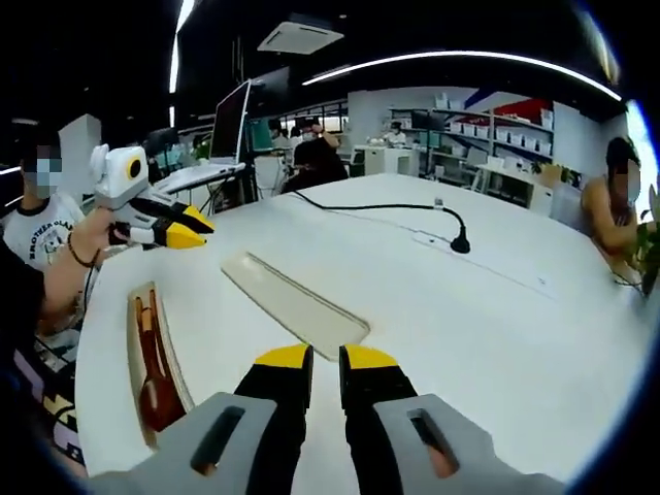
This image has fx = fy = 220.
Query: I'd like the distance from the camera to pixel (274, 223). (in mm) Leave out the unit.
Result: 450
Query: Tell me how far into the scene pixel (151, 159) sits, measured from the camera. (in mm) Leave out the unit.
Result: 2629
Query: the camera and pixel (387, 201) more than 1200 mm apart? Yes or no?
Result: No.
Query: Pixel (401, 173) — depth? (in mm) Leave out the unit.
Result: 3348
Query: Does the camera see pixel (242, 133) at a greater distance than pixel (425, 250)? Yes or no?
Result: Yes.
